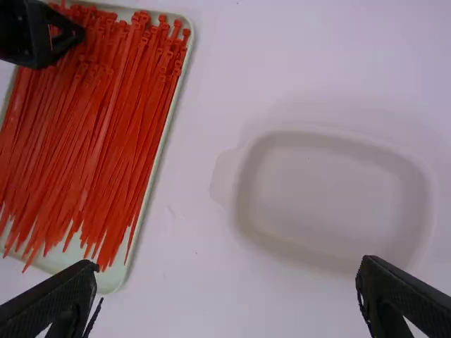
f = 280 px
Centering the tool tip on the dish located at column 331, row 197 calls for a sideways translation of 4.6 in right.
The along-axis distance from the fingertips to the dish located at column 331, row 197 works out to 7.7 in.
